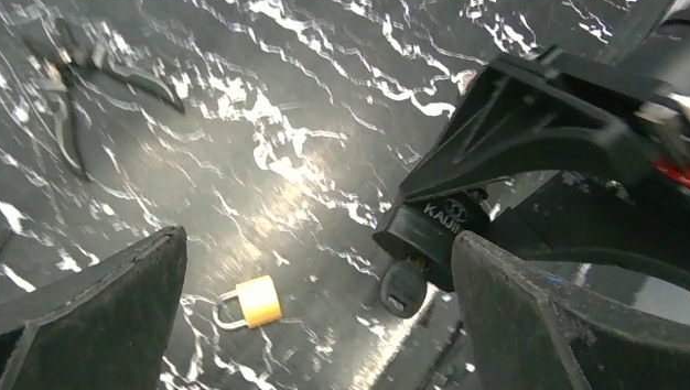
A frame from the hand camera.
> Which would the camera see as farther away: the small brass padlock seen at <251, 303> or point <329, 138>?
Point <329, 138>, by depth.
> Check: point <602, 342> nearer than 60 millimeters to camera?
Nope
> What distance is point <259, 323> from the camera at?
406 millimeters, roughly.
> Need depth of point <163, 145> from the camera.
Point <163, 145> sits about 446 millimeters away.
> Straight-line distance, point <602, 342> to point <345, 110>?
Roughly 421 millimeters in a straight line.
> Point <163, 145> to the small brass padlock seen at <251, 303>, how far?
Estimated: 172 millimeters.
